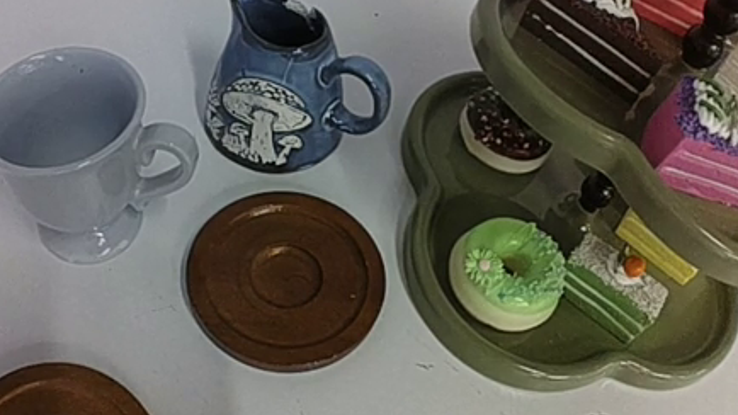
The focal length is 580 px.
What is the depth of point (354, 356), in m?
0.295
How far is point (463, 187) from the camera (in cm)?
37.4
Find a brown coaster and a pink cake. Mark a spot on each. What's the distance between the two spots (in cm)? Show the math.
Brown coaster: at (284, 271), depth: about 31.7 cm
Pink cake: at (704, 145), depth: about 20.5 cm
Offset across the image: about 19.3 cm
Depth offset = 31.7 - 20.5 = 11.2 cm
Distance = sqrt(offset across the image^2 + depth offset^2) = sqrt(19.3^2 + 11.2^2) = 22.3 cm
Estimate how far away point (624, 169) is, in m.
0.219
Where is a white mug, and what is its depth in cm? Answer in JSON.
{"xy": [58, 123], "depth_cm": 29.4}
